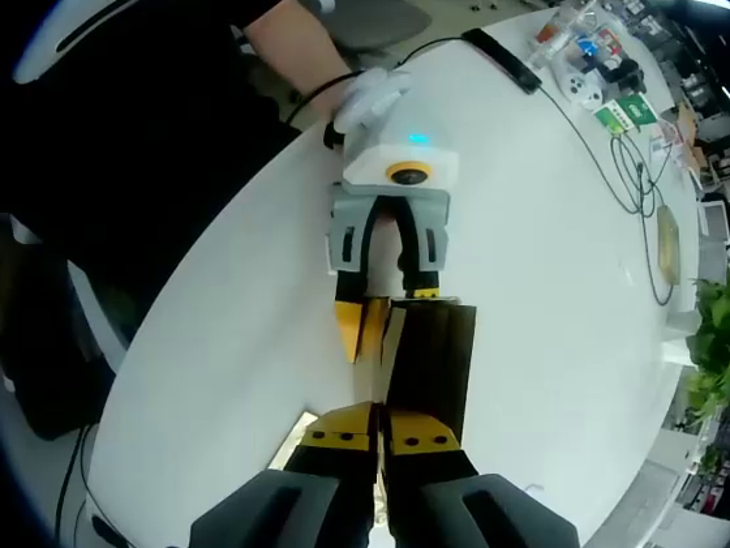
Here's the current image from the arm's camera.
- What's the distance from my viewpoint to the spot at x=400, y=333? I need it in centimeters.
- Around 11.0 centimeters.
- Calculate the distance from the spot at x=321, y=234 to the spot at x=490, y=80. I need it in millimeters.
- Around 369 millimeters.
